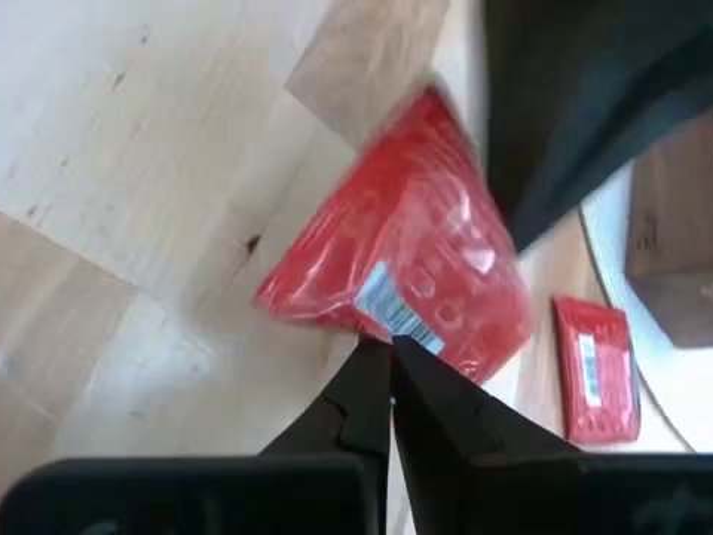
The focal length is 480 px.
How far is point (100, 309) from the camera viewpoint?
0.10 m

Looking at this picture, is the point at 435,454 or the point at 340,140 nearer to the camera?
the point at 435,454

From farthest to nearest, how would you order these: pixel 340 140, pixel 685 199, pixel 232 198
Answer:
pixel 685 199
pixel 340 140
pixel 232 198

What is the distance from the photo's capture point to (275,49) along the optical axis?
0.464 feet

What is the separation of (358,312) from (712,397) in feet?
1.15

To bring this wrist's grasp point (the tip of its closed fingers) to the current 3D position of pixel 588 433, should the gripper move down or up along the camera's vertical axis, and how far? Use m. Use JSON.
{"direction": "down", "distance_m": 0.052}

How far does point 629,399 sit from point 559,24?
197mm

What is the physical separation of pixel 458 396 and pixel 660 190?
288mm

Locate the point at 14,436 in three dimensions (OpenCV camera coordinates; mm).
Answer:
(-60, 30, 82)

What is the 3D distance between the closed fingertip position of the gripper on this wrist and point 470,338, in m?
0.02

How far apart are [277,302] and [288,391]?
33 mm

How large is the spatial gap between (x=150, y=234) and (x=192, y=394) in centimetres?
3.7

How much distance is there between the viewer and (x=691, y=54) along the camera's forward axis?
0.10 m

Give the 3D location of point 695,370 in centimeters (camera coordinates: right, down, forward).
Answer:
(22.6, 6.9, 32.6)

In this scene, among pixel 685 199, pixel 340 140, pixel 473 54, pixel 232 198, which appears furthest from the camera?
pixel 685 199

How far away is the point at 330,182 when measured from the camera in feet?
0.47

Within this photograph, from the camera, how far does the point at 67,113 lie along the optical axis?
0.10 metres

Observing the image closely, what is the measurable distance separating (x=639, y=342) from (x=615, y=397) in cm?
6.0

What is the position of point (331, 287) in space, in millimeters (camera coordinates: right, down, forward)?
(-5, 4, 100)

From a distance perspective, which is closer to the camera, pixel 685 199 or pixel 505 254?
pixel 505 254

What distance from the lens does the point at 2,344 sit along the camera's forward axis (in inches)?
3.30

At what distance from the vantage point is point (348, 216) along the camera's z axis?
0.346ft

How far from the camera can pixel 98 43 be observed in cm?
10.7

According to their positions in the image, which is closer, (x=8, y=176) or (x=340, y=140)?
(x=8, y=176)

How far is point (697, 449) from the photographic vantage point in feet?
0.98

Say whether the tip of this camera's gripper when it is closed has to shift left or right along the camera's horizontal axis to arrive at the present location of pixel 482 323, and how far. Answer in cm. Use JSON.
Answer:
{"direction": "right", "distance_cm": 2.4}

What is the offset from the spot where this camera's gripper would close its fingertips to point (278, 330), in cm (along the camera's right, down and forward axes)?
(-2.7, -0.3, 1.3)
